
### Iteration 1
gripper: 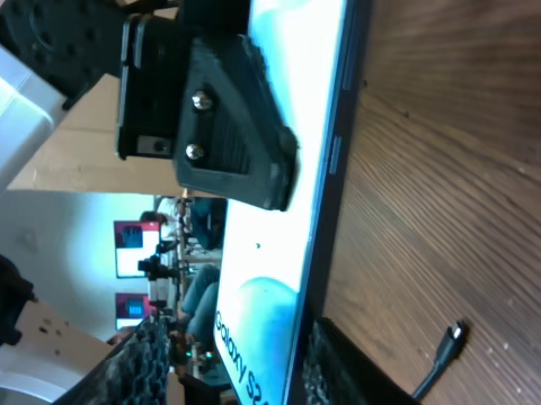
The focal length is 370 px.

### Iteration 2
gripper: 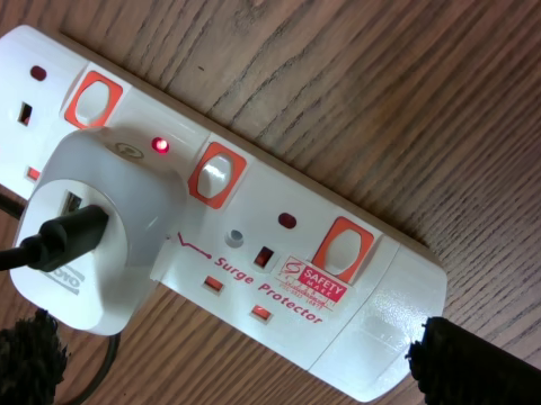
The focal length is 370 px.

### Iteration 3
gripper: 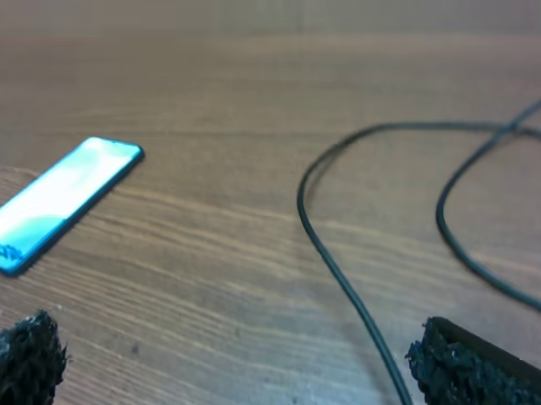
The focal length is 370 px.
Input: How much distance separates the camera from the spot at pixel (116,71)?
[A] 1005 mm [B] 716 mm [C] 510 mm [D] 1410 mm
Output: C
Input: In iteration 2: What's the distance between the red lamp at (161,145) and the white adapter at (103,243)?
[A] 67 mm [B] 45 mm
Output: B
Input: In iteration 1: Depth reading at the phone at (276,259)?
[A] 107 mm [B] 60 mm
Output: A
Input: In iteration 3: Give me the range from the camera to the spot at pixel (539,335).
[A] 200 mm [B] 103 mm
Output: A
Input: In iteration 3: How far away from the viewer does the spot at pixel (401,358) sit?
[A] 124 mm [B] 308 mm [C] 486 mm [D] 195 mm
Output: D
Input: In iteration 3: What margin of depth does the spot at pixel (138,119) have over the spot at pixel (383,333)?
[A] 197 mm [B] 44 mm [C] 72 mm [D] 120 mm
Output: A
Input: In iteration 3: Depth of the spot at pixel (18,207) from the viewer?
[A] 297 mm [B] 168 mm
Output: A
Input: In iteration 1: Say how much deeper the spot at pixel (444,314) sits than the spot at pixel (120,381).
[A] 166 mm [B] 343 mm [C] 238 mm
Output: A
